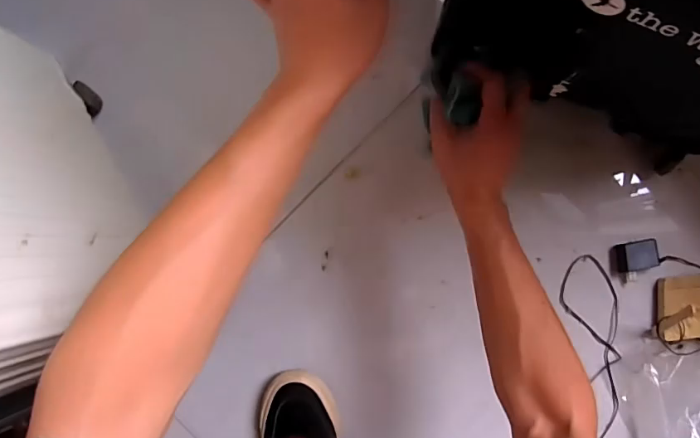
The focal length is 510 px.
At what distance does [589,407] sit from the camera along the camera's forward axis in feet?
1.246

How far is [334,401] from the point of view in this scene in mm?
644

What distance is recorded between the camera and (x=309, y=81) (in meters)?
0.302

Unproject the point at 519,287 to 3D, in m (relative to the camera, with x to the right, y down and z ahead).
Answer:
(0.150, 0.061, 0.432)

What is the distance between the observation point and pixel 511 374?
417 millimetres

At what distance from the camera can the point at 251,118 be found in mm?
291

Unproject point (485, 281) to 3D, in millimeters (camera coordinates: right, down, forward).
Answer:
(124, 57, 451)

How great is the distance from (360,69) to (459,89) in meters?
0.150

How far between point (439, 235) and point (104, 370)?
50.9cm

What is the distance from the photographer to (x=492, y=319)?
0.443 m

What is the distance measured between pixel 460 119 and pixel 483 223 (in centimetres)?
9.9

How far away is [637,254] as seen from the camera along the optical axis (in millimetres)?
619

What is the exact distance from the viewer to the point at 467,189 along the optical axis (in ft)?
1.558

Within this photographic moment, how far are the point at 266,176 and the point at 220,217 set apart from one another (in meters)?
0.038

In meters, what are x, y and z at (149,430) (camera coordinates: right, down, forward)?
(-0.105, 0.107, 0.230)

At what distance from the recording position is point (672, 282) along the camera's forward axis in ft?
2.058
